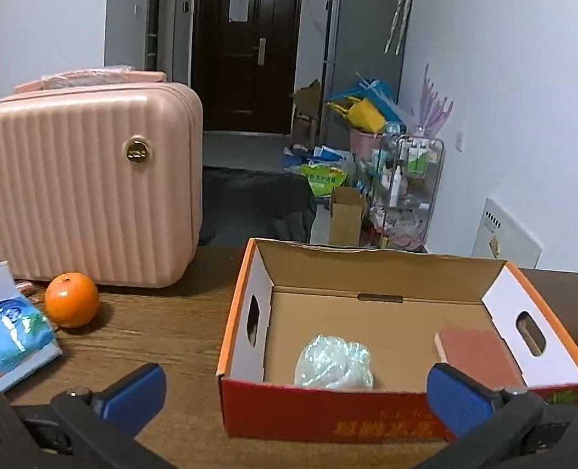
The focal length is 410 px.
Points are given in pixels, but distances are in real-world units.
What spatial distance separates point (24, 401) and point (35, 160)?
0.254 metres

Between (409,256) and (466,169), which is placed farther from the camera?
(466,169)

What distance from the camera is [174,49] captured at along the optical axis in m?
3.767

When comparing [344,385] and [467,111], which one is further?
[467,111]

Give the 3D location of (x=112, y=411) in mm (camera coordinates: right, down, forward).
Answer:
(-48, 47, 97)

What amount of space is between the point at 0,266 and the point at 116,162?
16.0 centimetres

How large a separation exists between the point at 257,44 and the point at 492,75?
3433mm

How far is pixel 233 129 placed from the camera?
4749mm

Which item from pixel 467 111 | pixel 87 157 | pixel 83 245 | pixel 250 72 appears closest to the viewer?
pixel 87 157

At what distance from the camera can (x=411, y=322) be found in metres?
0.465

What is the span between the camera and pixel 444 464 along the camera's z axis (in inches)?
2.46

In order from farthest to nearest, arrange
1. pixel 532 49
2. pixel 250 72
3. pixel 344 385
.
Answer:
pixel 250 72 → pixel 532 49 → pixel 344 385

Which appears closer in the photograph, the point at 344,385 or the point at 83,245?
the point at 344,385

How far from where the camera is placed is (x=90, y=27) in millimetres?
2168

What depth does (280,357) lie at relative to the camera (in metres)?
0.397

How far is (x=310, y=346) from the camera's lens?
335mm

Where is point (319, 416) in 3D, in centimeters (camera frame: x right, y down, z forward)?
(2.2, 13.5, 28.4)

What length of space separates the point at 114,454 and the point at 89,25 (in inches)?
110.73

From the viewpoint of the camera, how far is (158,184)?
0.411 meters

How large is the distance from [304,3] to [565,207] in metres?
4.019

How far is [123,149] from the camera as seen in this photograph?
1.286ft

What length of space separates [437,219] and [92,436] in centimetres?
210.7

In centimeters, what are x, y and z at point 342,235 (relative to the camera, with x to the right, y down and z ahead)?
(28.6, 0.2, 220.5)
